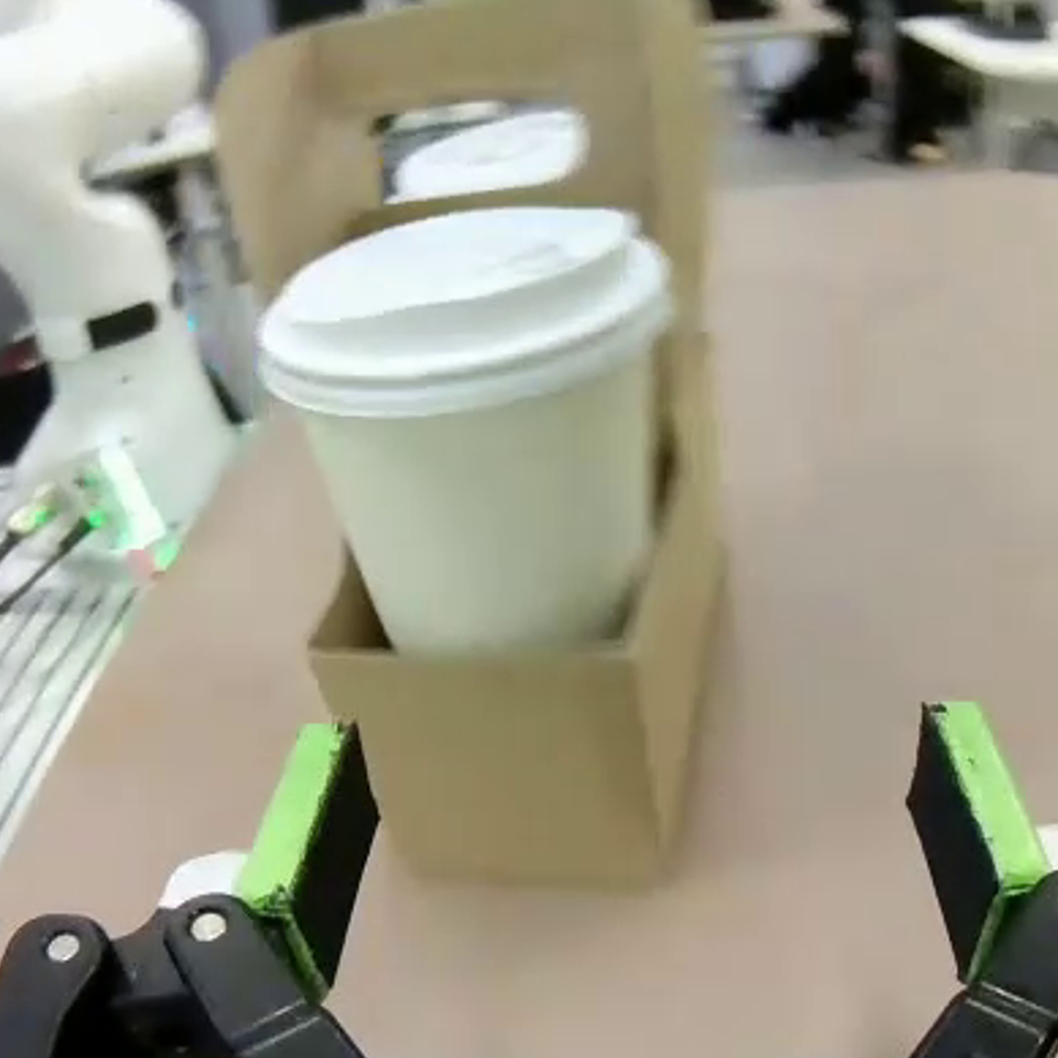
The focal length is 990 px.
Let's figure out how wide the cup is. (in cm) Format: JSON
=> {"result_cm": 7.4}
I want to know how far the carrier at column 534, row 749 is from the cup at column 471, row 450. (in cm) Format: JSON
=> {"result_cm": 8.6}
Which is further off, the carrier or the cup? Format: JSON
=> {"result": "carrier"}
